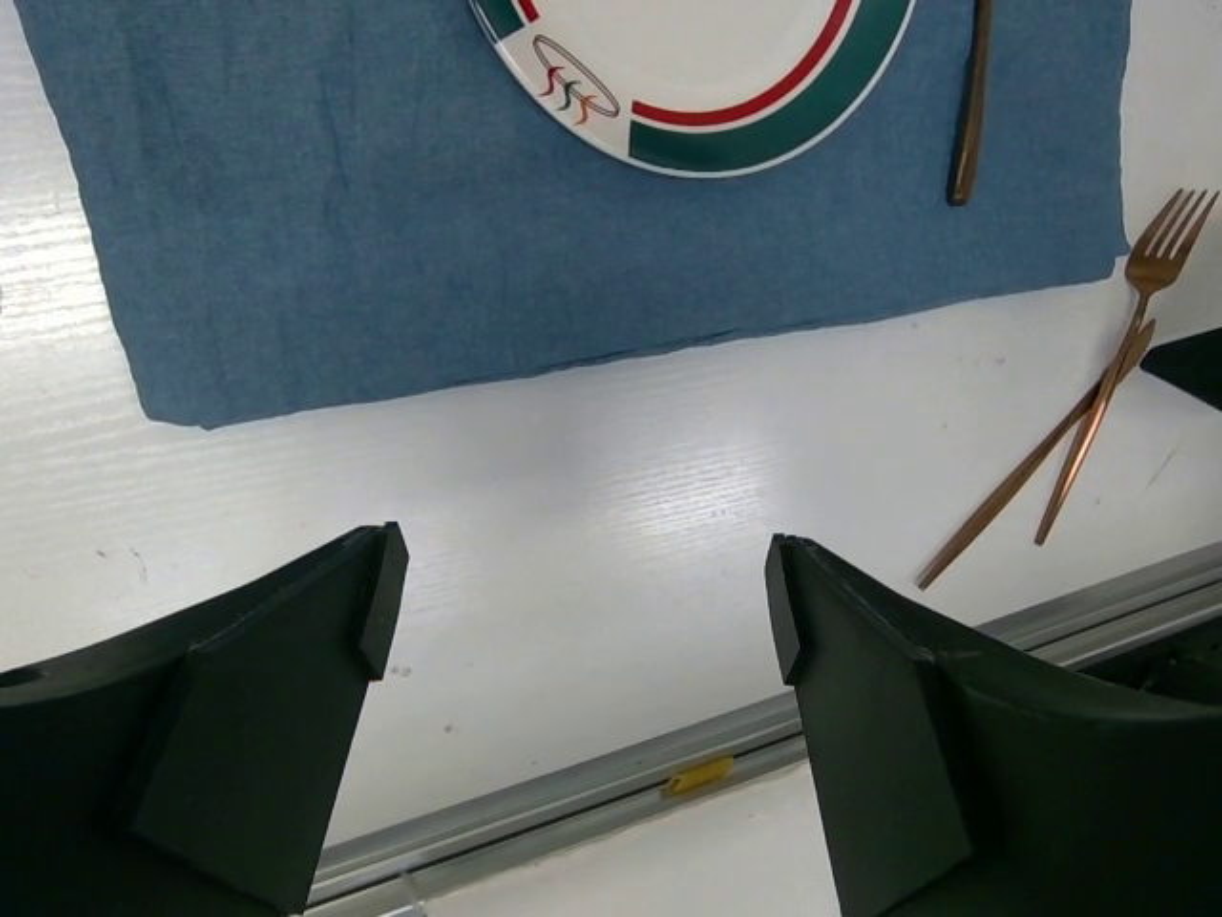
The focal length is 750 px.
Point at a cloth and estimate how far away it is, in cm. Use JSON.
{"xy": [340, 214], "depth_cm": 27.9}
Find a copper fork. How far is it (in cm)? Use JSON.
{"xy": [1165, 247], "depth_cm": 42.0}
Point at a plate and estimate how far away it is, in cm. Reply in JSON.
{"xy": [680, 86], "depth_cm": 30.5}
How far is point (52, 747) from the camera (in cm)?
6.2
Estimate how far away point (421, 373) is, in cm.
30.3
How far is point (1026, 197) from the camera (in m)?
0.374
